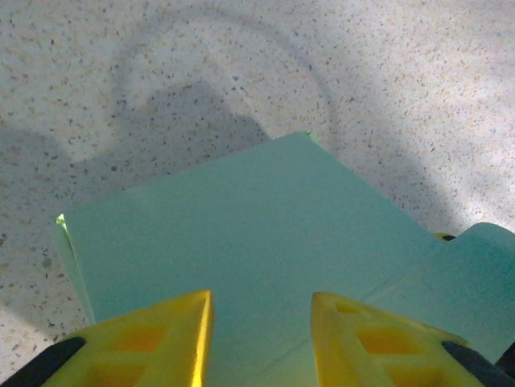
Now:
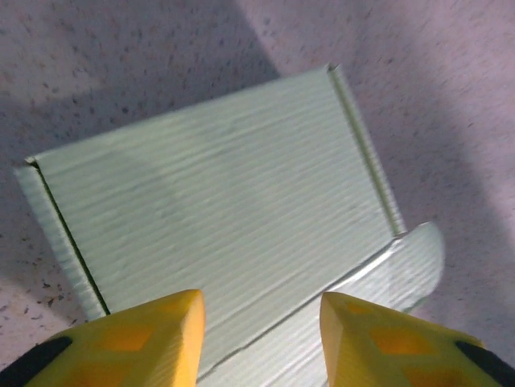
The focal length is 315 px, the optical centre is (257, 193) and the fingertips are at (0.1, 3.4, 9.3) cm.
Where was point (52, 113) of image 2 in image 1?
[53, 177]
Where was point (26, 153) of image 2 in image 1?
[32, 213]
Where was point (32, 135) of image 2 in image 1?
[36, 197]
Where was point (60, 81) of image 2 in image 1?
[58, 149]
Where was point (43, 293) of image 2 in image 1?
[49, 332]
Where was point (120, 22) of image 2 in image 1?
[107, 93]
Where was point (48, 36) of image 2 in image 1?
[48, 113]
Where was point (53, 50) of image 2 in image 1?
[52, 123]
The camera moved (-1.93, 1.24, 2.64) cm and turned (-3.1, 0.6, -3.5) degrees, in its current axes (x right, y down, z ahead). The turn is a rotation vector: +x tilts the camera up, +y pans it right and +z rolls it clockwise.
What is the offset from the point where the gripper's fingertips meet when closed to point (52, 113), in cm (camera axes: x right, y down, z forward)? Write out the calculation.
Match in image 1: (53, 177)
Lens distortion: small
With the camera's turn undone = (53, 177) rotated by (3.1, -0.6, 3.5) degrees = (49, 147)
Disparity in y = 147 - 113 = 34 px
Pixels from centre = 147 - 193 = -46 px
Depth = (focal length * move down - pixels from centre * move ahead) / disparity = (315 * 1.24 - (-46) * 2.64) / 34 = (390.6 - (-121.44)) / 34 = 512.04 / 34 = 15.1 cm
Right of the camera: about -10.0 cm
Down from the camera: about -3.9 cm
From the fingertips = (right, down, depth) - fingertips = (-10.0, -3.9, 15.1) - (0.1, 3.4, 9.3) = (-10.1, -7.3, 5.8) cm
Between the fingers? no
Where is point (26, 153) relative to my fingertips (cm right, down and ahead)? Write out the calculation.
Match in image 1: (32, 213)
Lens distortion: small
With the camera's turn undone = (32, 213) rotated by (3.1, -0.6, 3.5) degrees = (27, 182)
Disparity in y = 182 - 153 = 29 px
Pixels from centre = 182 - 193 = -11 px
Depth = (focal length * move down - pixels from centre * move ahead) / disparity = (315 * 1.24 - (-11) * 2.64) / 29 = (390.6 - (-29.04)) / 29 = 419.64 / 29 = 14.5 cm
Right of the camera: about -10.8 cm
Down from the camera: about -1.8 cm
From the fingertips = (right, down, depth) - fingertips = (-10.8, -1.8, 14.5) - (0.1, 3.4, 9.3) = (-10.9, -5.2, 5.2) cm
Between the fingers? no
